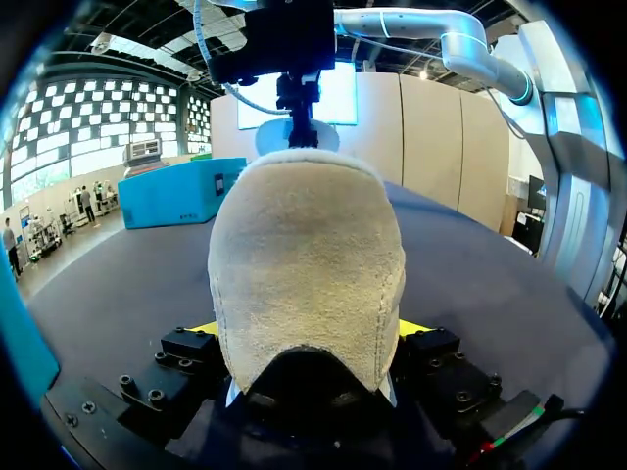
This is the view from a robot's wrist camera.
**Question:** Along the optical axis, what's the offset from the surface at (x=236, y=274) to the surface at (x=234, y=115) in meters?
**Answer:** 2.00 metres

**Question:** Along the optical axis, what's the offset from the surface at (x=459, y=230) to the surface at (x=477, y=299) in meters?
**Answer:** -0.18 metres

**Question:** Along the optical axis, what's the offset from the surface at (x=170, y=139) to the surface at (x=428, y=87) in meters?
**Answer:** -2.88 metres

